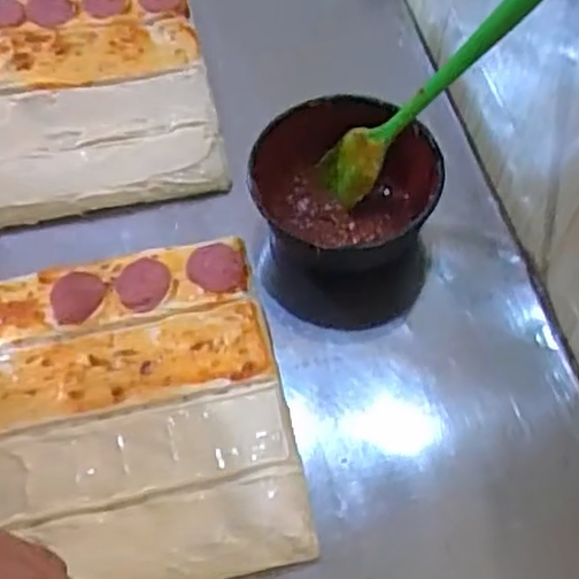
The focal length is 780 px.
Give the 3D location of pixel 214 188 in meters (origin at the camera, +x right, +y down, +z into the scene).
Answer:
(-0.063, -0.084, 0.657)

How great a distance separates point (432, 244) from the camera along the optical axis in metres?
0.615

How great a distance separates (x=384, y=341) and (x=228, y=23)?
0.422 metres

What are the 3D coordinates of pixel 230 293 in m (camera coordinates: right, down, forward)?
(-0.044, 0.003, 0.584)

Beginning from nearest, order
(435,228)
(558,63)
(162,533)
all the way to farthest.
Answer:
(162,533)
(558,63)
(435,228)

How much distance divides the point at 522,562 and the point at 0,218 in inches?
18.37

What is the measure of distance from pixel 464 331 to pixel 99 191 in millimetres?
313

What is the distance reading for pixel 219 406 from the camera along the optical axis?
54.0 centimetres

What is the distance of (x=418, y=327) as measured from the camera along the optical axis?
23.49 inches

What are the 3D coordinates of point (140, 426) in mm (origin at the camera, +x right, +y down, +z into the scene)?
(-101, 93, 530)

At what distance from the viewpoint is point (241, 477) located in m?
0.510

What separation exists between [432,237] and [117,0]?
376mm

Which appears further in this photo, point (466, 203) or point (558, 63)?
point (466, 203)

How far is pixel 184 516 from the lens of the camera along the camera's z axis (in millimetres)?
501

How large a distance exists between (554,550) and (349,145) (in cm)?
33.2

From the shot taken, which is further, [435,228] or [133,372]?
[435,228]

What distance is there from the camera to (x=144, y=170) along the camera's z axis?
647 mm

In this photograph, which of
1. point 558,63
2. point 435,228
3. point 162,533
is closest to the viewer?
point 162,533

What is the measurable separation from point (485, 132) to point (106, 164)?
0.326 m

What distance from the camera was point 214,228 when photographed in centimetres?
66.2

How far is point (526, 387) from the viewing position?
1.881 feet

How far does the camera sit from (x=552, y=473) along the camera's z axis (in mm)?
537
